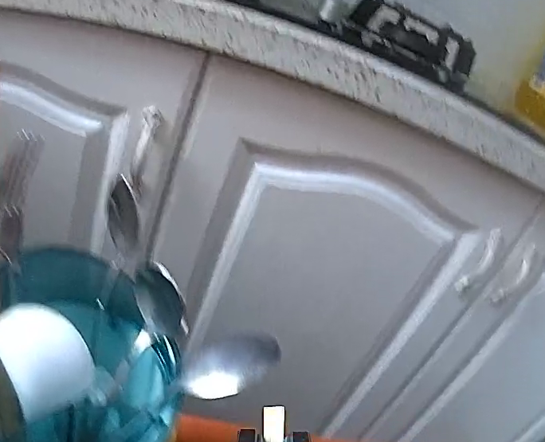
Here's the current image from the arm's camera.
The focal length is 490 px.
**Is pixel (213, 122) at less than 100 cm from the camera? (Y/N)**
Y.

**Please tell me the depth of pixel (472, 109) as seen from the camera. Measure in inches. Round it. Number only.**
20

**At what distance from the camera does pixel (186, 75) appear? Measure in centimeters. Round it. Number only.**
48

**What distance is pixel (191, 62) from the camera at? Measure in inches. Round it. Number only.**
19

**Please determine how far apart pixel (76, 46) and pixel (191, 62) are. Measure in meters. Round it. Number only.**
0.12

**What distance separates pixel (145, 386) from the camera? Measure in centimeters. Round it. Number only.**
25

